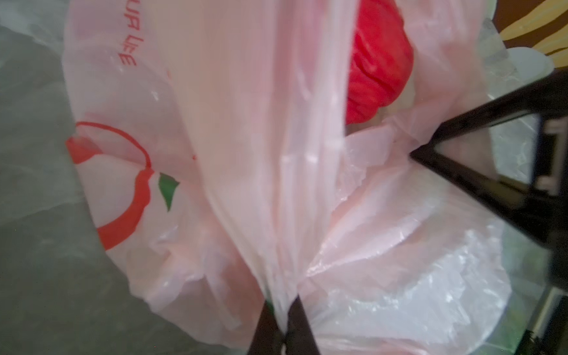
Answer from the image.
Operator: Quick one: depth of the spot at pixel (35, 249)? Round it.
Robot: Roughly 4 in.
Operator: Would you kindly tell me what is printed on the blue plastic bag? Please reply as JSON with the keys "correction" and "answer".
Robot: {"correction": "The plastic bag is pale pink or whitish, not blue.", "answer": "It has some red lettering and a red design with a small green shape."}
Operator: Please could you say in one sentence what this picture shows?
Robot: A close-up view shows a thin, pale pinkish plastic bag with red and green printing, a bright red bundled item near the top, and dark gripper parts at the right and bottom.
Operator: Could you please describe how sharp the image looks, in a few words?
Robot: Rather soft and blurry.
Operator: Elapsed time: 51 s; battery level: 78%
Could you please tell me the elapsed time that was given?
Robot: The elapsed time given is 51 s.
Operator: Find out if the spot at pixel (507, 193) is farther than 7 in from the camera
True or false?
Robot: False.
